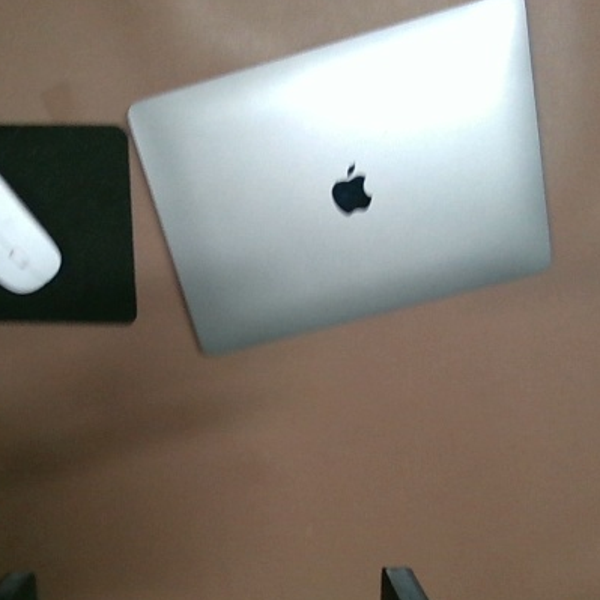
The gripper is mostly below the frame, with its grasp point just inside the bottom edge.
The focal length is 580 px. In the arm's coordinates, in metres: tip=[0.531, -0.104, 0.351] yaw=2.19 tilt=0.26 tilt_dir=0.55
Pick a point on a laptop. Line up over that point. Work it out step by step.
Laptop: at (343, 191)
Going straight down, the gripper lands at: (244, 294)
Offset right in the picture ≈ 0.081 m
Offset up in the picture ≈ 0.082 m
Picture right, in the arm's axes = (cos(yaw), sin(yaw)) = (cos(2.19), sin(2.19)) = (-0.580, 0.814)
Picture up, in the arm's axes = (-sin(yaw), cos(yaw)) = (-0.814, -0.580)
Move = offset right · picture right + offset up · picture up = 0.081 · (-0.580, 0.814) + 0.082 · (-0.814, -0.580) = (-0.114, 0.018) m
New position = tip + move = (0.531, -0.104) + (-0.114, 0.018) = (0.417, -0.086) m
Distance to move = √((-0.114)² + 0.018²) = 0.115 m
Lined up before the move (within 0.02 m)? 0.115 ≥ 0.02, so no
